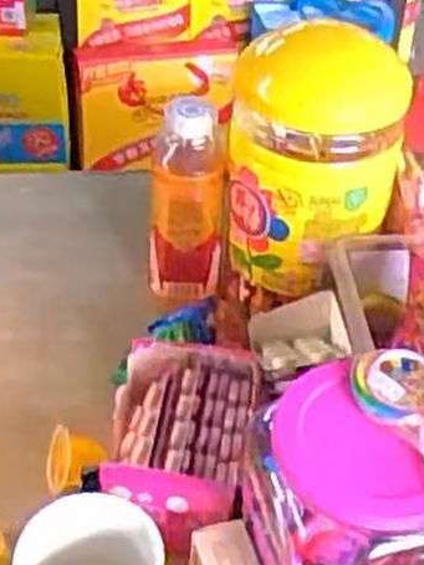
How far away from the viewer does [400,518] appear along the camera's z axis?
518mm

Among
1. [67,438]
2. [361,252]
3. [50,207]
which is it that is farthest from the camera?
[50,207]

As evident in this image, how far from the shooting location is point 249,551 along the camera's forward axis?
605mm

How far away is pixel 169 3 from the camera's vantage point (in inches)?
83.33

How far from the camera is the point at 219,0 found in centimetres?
216.5

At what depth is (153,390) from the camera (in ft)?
2.391

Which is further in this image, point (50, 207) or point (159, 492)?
point (50, 207)

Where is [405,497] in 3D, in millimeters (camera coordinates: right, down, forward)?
(105, 116, 527)

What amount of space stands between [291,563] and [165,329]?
0.277m

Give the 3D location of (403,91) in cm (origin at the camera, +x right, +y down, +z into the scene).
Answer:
(14.6, -14.6, 71.8)

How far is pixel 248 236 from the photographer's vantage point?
31.35 inches

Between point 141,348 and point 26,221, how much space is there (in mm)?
284

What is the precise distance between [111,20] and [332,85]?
1.494 meters

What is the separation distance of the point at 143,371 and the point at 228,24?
5.220 feet

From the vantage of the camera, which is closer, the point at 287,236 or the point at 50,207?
the point at 287,236

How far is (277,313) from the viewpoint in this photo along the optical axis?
796mm

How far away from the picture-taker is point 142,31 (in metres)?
2.141

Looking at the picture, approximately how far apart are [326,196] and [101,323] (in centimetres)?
23.7

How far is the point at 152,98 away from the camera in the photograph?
2.141 m

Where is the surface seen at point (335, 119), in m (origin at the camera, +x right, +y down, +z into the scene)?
(0.094, -0.125, 0.721)

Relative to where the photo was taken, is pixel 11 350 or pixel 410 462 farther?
pixel 11 350

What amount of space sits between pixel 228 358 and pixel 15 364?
0.623 ft

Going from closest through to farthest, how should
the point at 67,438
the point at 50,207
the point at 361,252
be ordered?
the point at 67,438 < the point at 361,252 < the point at 50,207
